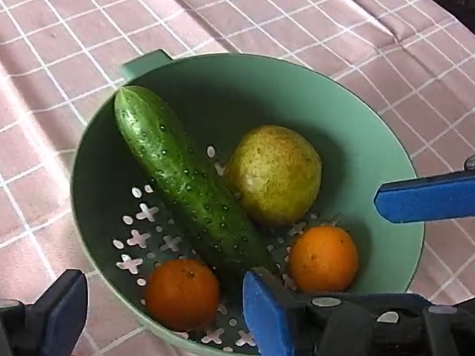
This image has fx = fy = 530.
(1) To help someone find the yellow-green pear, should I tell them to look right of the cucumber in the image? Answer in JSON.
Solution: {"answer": "yes"}
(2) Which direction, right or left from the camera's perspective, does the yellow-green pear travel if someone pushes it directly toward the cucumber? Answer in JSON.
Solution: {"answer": "left"}
